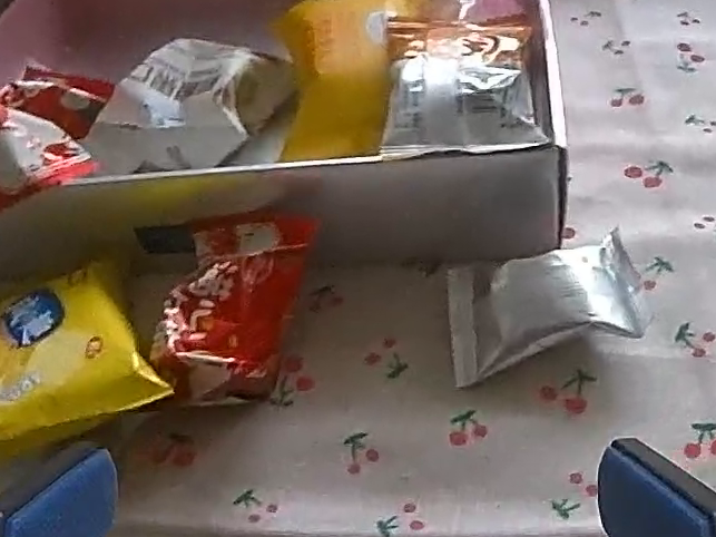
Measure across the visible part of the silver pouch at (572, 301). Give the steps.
True size: about 5.8 cm
Endpoints: (450, 330), (638, 286)
Size in the image = sqrt((638 - 450)^2 + (330 - 286)^2) = 193 px
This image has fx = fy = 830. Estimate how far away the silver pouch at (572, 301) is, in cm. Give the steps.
Depth = focal length * true size / size in the image = 830 * 5.8 / 193 = 24.9 cm
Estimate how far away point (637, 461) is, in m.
0.124
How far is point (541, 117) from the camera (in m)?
0.266
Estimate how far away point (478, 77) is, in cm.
25.5
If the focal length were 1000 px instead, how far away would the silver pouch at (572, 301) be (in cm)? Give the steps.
Depth = focal length * true size / size in the image = 1000 * 5.8 / 193 = 30.1 cm
